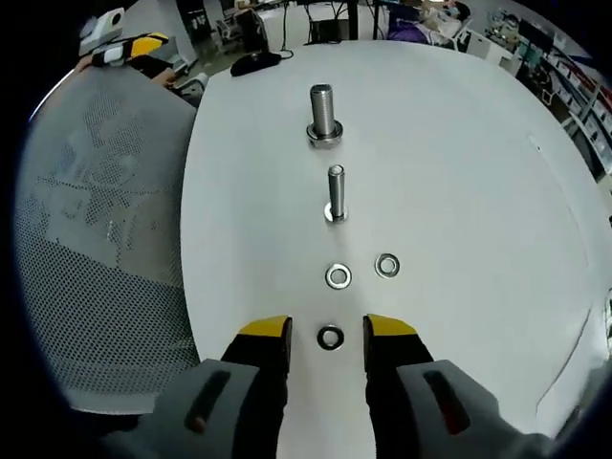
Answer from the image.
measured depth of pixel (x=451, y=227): 6.1in.
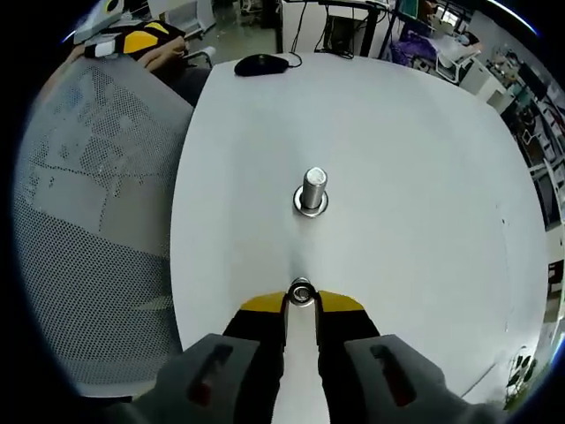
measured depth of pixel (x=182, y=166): 9.0in.
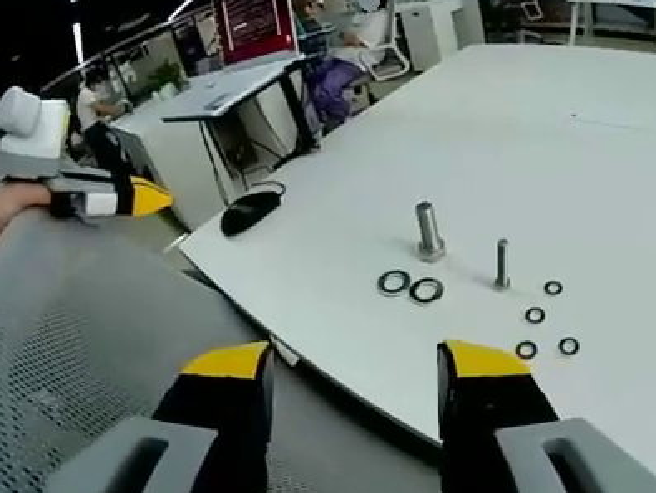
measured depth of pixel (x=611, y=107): 18.7in.
